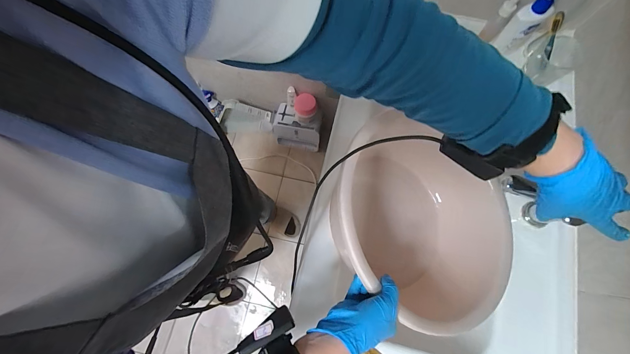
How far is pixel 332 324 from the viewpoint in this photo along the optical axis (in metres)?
0.33

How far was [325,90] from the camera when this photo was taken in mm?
1123

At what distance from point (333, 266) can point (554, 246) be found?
17.36 inches

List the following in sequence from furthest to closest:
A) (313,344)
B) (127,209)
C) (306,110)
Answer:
(306,110) → (313,344) → (127,209)

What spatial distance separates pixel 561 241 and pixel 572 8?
18.29 inches

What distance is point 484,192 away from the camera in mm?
587

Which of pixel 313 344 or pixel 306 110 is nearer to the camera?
pixel 313 344

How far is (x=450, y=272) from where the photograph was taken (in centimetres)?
59.5

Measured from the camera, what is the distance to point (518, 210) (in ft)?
1.87

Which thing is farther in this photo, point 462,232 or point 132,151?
point 462,232

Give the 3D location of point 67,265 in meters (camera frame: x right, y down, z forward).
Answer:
(-0.153, 0.055, 0.170)

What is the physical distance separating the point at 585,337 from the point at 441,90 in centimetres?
55.8

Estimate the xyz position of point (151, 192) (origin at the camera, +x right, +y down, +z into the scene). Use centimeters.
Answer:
(-14.3, 1.3, 24.2)

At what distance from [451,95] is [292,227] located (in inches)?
46.01

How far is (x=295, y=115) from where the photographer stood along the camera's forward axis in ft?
4.14

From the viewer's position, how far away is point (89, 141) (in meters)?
0.16

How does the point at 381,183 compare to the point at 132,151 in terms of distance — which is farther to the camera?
the point at 381,183

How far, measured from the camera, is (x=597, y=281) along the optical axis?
0.48 meters

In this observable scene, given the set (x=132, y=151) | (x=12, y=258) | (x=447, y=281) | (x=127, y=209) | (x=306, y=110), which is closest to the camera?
(x=12, y=258)

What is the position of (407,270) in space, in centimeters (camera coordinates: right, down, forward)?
(19.3, 19.6, 57.6)

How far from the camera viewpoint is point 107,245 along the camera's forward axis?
0.672 feet

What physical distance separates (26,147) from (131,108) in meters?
0.05

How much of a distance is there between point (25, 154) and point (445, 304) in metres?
0.65
